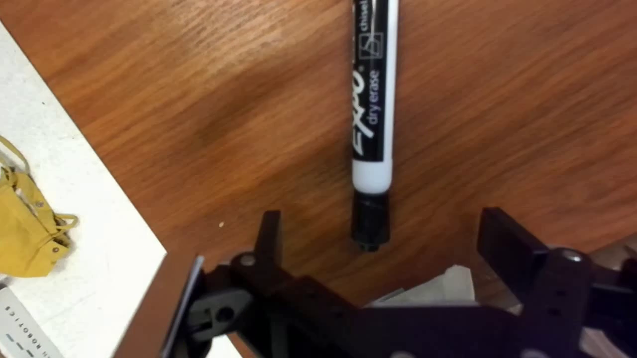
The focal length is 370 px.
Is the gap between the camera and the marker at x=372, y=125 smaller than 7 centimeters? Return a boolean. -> False
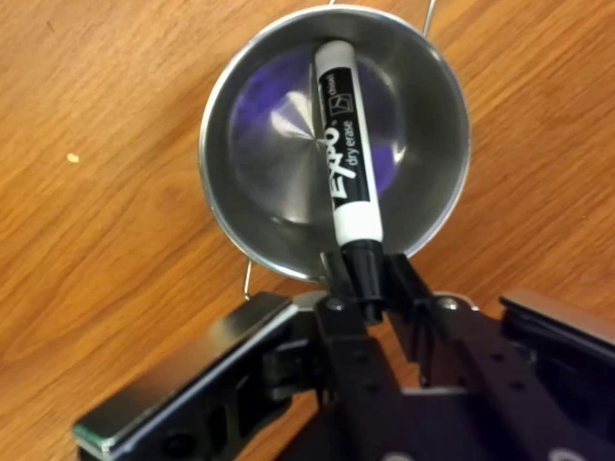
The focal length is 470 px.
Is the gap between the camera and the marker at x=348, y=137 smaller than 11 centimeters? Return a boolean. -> False
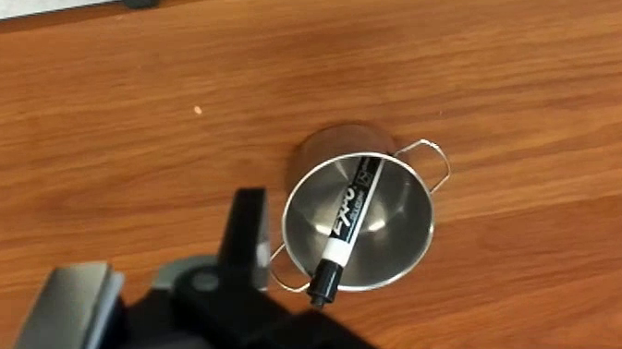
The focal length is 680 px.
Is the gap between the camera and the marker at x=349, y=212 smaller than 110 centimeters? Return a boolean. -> True
